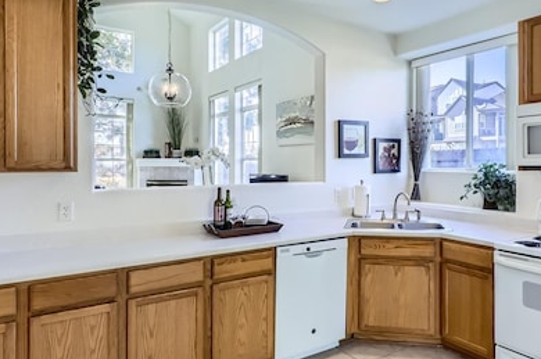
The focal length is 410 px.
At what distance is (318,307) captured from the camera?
289 centimetres

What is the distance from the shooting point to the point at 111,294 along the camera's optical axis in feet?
7.51

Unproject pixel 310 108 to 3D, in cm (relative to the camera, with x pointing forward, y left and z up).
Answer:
(488, -49, 86)

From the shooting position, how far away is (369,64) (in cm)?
380

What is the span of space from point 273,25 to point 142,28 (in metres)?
6.53

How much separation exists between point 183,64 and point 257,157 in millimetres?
3999

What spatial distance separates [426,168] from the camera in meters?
3.99

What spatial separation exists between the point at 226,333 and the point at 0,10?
6.91ft

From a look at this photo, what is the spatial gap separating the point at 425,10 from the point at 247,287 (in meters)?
2.58

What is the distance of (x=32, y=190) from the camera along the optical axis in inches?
103

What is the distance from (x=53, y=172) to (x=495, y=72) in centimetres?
339

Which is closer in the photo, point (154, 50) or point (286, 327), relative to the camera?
point (286, 327)

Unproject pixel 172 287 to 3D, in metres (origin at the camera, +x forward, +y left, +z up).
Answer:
(2.43, 0.52, -0.60)

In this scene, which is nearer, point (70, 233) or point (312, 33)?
point (70, 233)

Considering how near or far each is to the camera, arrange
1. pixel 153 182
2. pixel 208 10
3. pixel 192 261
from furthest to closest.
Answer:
pixel 153 182, pixel 208 10, pixel 192 261

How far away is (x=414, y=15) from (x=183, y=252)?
267cm

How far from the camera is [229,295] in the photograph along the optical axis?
2.59 metres

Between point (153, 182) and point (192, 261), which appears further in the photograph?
point (153, 182)

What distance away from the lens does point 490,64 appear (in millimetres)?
3334

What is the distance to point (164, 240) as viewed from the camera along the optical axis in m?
2.76

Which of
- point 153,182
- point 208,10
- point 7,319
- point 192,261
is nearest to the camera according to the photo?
point 7,319

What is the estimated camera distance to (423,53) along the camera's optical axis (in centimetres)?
379

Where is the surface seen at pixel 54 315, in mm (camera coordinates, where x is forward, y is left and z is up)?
(2190, 1012, -645)
